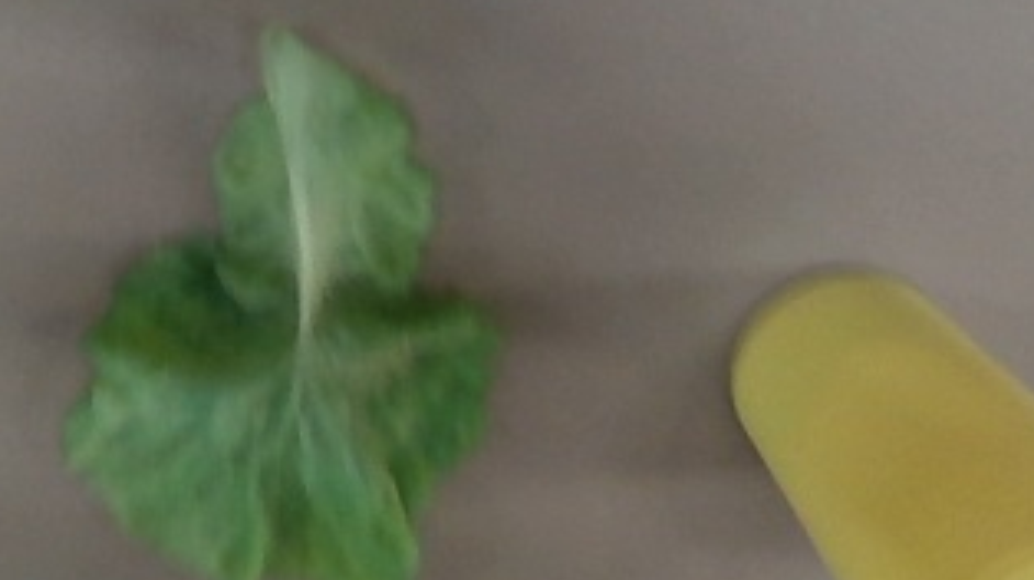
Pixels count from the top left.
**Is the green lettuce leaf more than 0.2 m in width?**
no

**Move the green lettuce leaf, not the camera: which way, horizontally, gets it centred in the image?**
right

